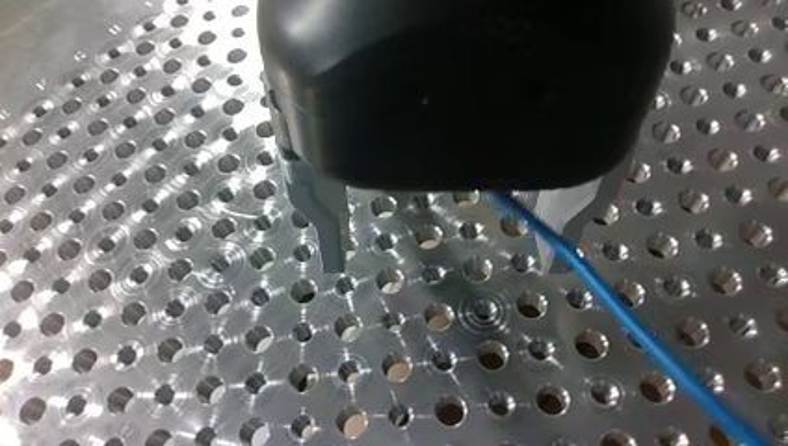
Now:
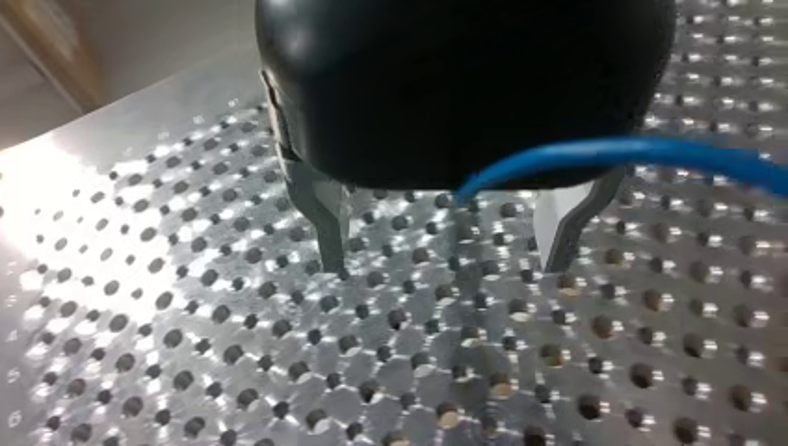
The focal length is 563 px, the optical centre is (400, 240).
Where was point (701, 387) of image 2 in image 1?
[649, 206]
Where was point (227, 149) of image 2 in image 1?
[58, 137]
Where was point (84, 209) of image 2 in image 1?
out of view
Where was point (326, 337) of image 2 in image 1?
[270, 293]
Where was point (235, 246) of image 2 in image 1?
[116, 237]
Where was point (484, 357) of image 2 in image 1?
[446, 252]
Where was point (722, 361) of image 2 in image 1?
[657, 178]
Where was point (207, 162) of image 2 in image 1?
[38, 158]
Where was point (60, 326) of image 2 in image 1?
out of view
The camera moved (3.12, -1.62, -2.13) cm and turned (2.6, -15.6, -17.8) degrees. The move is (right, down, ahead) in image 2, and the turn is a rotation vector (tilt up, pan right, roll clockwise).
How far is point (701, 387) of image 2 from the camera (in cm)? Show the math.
In image 1: (649, 206)
Lens distortion: small
Without the rotation = (649, 206) rotated by (-2.6, 15.6, 17.8) degrees = (855, 346)
Disparity in x = 855 - 701 = 154 px
Pixels from centre = 855 - 400 = 455 px
Depth = (focal length * move right - pixels from centre * move ahead) / disparity = (563 * 3.12 - 455 * (-2.13)) / 154 = (1756.56 - (-969.15)) / 154 = 2725.71 / 154 = 17.7 cm
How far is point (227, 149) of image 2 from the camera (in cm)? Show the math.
In image 1: (58, 137)
Lens distortion: small
Without the rotation = (58, 137) rotated by (-2.6, 15.6, 17.8) degrees = (279, 106)
Disparity in x = 279 - 227 = 52 px
Pixels from centre = 279 - 400 = -121 px
Depth = (focal length * move right - pixels from centre * move ahead) / disparity = (563 * 3.12 - (-121) * (-2.13)) / 52 = (1756.56 - 257.73) / 52 = 1498.83 / 52 = 28.8 cm
